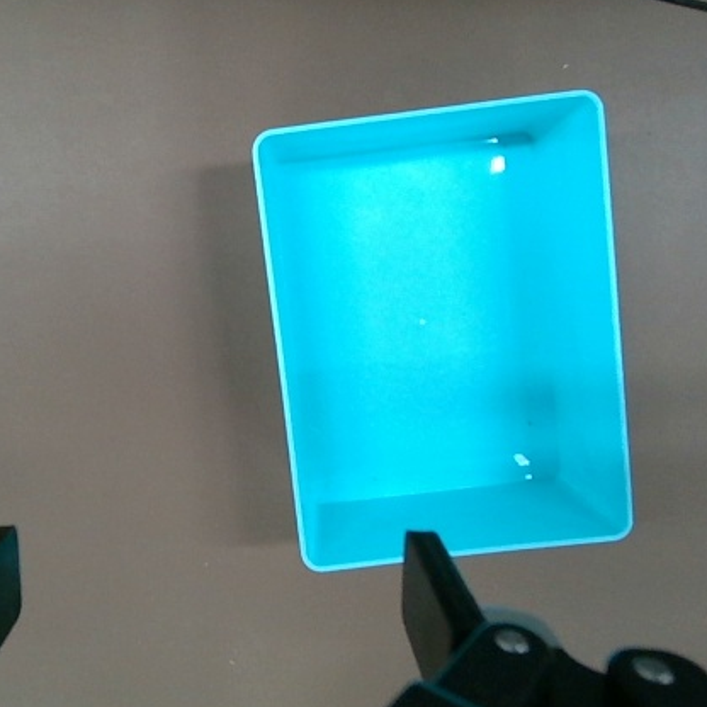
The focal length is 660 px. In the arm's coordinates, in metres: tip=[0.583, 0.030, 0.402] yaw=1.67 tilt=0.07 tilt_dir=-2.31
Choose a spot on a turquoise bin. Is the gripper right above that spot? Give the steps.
Turquoise bin: at (439, 254)
Spot straight below the gripper: (266, 346)
Offset right in the image ≈ 0.147 m
Offset up in the image ≈ 0.077 m
Image right, in the arm's axes = (cos(yaw), sin(yaw)) = (cos(1.67), sin(1.67)) = (-0.099, 0.995)
Image up, in the arm's axes = (-sin(yaw), cos(yaw)) = (-0.995, -0.099)
Move = offset right · image right + offset up · image up = 0.147 · (-0.099, 0.995) + 0.077 · (-0.995, -0.099) = (-0.091, 0.139) m
Target = tip + move = (0.583, 0.030) + (-0.091, 0.139) = (0.492, 0.169) m
Distance to move = √((-0.091)² + 0.139²) = 0.166 m
Lined up (within 0.02 m)? 0.166 ≥ 0.02, so no
